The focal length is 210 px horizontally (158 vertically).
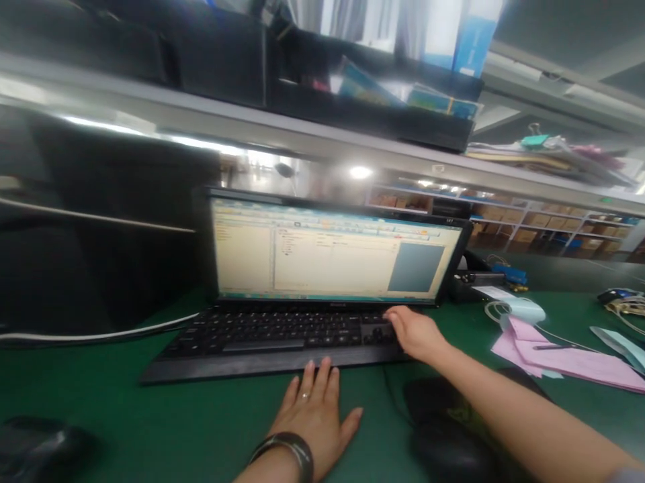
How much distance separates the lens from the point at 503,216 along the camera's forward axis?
401.0cm

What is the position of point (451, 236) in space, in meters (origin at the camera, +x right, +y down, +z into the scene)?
(0.236, -0.012, 0.353)

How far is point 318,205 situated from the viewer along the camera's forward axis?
37.1cm

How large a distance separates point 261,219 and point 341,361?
0.335 meters

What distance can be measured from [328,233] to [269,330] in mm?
251

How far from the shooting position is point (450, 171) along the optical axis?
30.3cm

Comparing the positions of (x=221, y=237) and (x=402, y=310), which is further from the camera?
(x=221, y=237)

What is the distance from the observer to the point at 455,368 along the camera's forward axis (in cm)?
23.9

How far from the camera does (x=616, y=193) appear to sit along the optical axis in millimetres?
256

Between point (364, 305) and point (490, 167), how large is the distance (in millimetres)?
446

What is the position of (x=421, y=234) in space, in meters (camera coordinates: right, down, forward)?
(0.177, -0.017, 0.360)

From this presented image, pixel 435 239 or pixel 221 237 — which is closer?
pixel 435 239

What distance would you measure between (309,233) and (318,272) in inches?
3.89

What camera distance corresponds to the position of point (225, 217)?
0.396m

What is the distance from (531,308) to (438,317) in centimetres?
22.5

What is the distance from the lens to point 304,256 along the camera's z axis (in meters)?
0.409

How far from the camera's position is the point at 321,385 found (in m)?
0.330

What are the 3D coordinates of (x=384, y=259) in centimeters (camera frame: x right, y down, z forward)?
(11.4, 4.6, 39.2)

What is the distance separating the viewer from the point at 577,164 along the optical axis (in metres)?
0.219

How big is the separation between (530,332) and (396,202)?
4.068 meters
